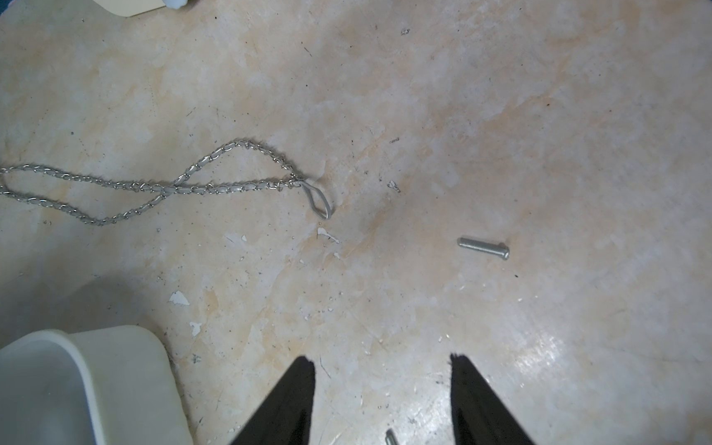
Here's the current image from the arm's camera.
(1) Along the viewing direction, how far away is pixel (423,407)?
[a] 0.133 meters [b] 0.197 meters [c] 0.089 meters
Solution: [b]
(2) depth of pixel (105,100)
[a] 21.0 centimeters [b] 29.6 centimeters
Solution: [b]
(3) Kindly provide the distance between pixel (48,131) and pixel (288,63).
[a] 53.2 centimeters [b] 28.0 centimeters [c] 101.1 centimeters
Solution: [b]
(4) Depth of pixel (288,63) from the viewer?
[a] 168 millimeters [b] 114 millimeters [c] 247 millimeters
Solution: [c]
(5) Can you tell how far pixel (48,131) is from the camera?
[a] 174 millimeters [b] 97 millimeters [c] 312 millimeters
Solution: [c]
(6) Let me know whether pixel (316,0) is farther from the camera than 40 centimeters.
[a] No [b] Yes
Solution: [a]
